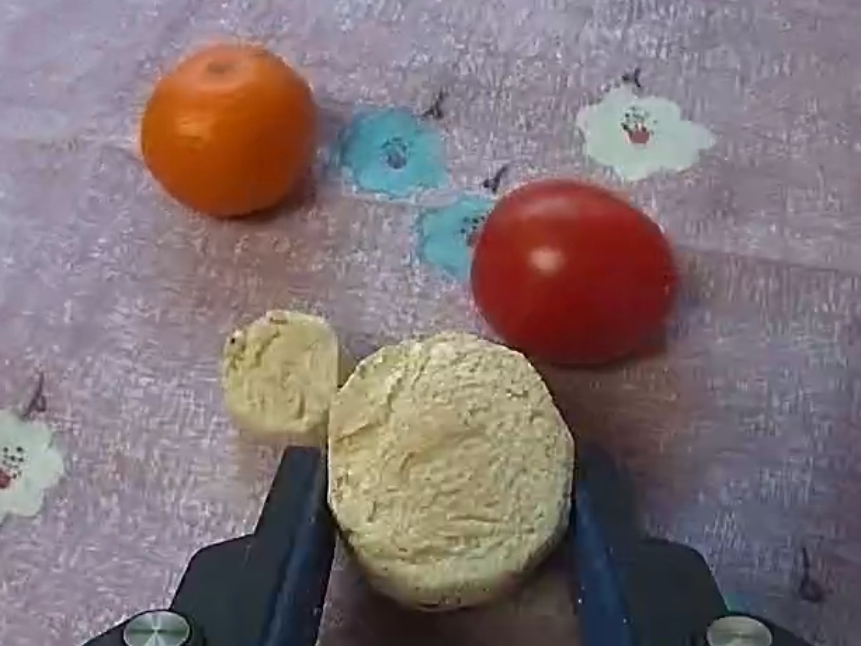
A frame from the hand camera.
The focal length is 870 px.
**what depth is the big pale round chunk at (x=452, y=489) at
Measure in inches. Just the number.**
4.2

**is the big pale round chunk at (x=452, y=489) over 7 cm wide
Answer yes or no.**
No.

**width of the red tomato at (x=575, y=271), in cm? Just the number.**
3.3

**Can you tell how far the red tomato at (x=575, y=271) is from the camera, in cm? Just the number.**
12.7

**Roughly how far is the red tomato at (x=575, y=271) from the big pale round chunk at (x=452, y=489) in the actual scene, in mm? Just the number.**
38

